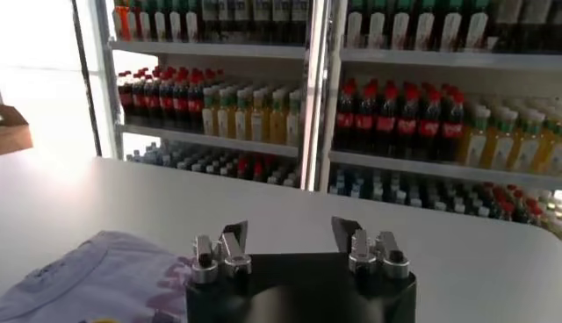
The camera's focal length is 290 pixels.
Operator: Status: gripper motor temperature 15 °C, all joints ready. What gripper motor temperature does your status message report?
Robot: The status message reports a gripper motor temperature of 15 °C.
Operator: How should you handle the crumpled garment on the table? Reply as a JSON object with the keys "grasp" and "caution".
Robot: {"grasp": "pinch a raised fold of the fabric and lift slowly", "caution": "avoid scraping the table or snagging the cloth"}
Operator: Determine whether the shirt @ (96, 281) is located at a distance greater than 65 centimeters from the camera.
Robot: Nope.
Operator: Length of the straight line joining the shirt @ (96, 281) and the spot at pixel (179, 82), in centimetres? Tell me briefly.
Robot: As the crow flies, the shirt @ (96, 281) to the spot at pixel (179, 82) is 102 centimeters.
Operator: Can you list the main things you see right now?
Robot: I can see a white table, a crumpled piece of clothing, shelves full of bottled drinks, part of a brown box and my gripper.
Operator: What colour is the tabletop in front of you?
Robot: The tabletop is white.
